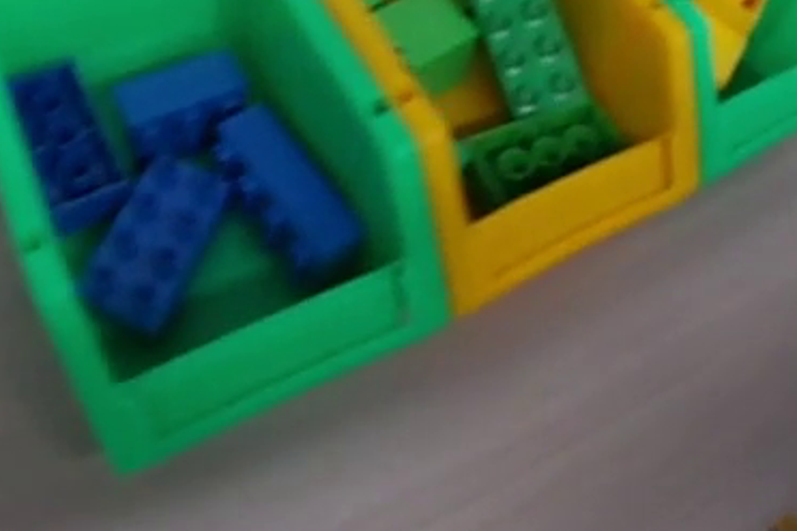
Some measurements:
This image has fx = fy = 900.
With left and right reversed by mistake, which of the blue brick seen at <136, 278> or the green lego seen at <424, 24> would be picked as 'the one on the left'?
the green lego
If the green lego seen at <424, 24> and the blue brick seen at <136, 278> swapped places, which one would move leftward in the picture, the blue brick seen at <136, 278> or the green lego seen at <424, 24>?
the green lego
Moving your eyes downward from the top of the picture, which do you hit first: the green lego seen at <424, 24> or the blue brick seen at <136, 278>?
the green lego
